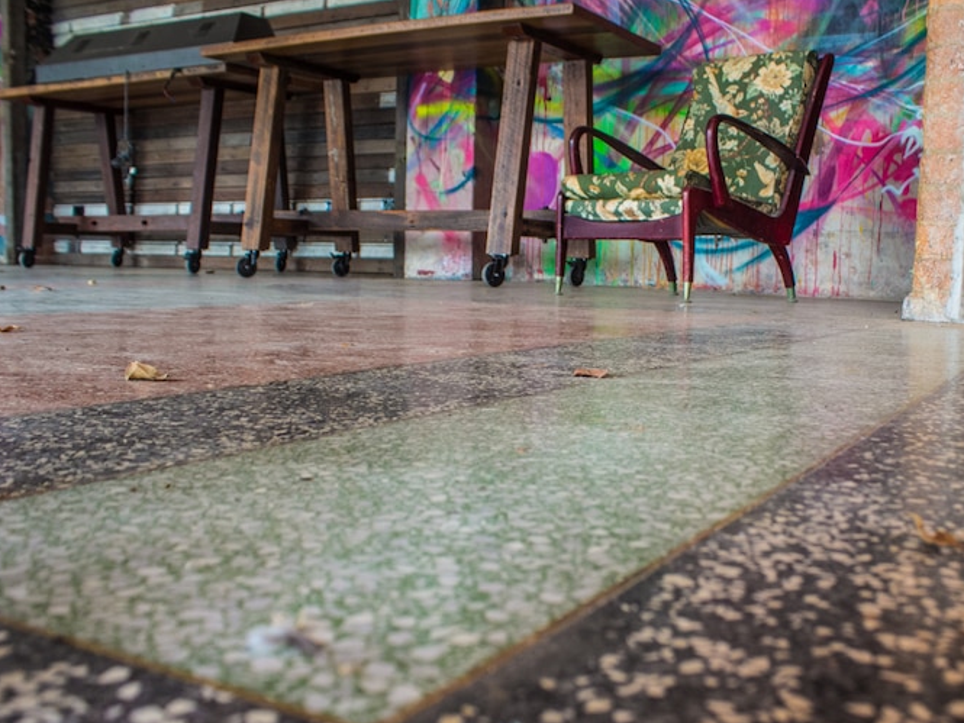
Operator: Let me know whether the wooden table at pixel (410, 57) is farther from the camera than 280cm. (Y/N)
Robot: Y
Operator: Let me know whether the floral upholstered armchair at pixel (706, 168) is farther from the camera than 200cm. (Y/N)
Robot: Y
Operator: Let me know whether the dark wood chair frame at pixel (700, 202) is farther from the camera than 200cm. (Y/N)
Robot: Y
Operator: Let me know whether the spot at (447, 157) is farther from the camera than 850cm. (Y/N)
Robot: N
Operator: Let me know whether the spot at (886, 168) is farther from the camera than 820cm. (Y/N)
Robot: N
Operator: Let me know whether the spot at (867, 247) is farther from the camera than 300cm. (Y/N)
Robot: Y
